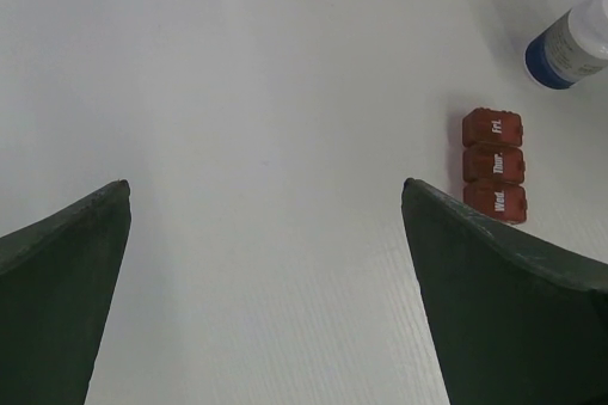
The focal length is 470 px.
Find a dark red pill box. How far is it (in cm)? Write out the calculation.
Pixel: (486, 126)
Edge pixels: (462, 127), (522, 127)
Apparent span = 522 - 462 = 60 px
True span ≈ 4.5 cm
Depth = focal length * true span / apparent span = 470 * 4.5 / 60 = 35.2 cm
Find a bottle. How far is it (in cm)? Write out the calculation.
Pixel: (597, 30)
Edge pixels: (570, 11), (606, 65)
Apparent span = sqrt((606 - 570)^2 + (65 - 11)^2) = 65 px
True span ≈ 4.8 cm
Depth = focal length * true span / apparent span = 470 * 4.8 / 65 = 34.7 cm
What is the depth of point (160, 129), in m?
0.36
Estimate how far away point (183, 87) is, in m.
0.37
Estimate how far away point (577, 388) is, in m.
0.07
